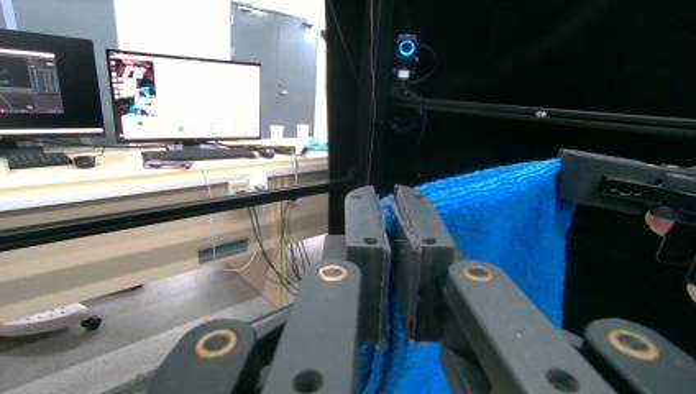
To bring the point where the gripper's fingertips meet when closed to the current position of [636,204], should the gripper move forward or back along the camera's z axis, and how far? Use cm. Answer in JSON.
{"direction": "forward", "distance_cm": 5.5}

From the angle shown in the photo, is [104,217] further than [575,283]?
No

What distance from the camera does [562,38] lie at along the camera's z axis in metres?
0.974

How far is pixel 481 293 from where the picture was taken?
0.064 metres

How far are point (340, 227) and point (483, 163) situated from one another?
610 mm

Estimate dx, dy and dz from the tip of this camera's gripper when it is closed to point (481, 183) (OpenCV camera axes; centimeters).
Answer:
(4.6, -1.3, 3.5)

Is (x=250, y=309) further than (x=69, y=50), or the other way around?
(x=250, y=309)

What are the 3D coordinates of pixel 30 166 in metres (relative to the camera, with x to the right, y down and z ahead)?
(-1.051, -0.101, 1.168)

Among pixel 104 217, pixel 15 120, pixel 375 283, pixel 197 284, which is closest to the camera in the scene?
pixel 375 283

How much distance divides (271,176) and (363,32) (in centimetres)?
67.6

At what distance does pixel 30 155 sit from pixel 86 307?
672 mm

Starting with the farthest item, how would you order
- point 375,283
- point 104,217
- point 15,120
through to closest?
point 15,120
point 104,217
point 375,283

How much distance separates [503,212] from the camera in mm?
155

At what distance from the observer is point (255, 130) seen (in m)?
1.776

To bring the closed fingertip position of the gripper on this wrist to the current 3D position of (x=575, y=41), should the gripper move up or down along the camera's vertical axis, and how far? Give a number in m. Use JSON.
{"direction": "up", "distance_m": 0.427}

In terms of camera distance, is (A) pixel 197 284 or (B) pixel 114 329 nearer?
(B) pixel 114 329

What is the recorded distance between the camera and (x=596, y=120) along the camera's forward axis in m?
0.912

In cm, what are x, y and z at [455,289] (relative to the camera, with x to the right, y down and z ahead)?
(2.0, 1.8, 6.8)

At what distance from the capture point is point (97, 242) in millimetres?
1174

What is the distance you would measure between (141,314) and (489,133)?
65.60 inches

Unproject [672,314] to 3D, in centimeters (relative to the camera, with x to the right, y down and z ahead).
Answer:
(82.8, 30.0, 90.6)

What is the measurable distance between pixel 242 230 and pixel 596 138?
1.289m

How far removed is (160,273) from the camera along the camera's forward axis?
4.389ft

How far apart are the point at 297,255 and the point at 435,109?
1.065 meters

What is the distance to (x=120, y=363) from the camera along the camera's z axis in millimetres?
1344

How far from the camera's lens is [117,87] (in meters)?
1.383

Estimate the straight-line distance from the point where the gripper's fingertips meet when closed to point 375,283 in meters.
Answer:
0.036
